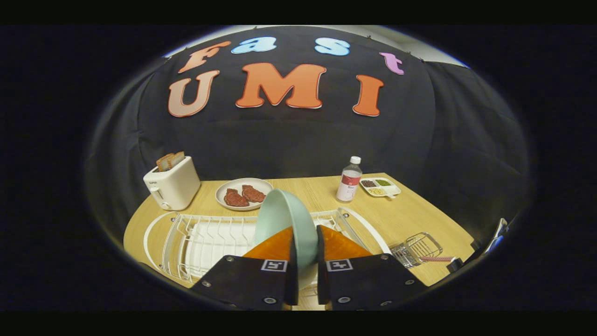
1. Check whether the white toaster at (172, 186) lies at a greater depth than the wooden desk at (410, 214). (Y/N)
N.
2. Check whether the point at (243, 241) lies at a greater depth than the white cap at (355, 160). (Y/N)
N.
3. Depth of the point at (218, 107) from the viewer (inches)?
19.4
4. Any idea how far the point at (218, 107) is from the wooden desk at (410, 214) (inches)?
33.8
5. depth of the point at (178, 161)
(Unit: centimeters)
39.2
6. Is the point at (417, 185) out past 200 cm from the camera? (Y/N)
N.
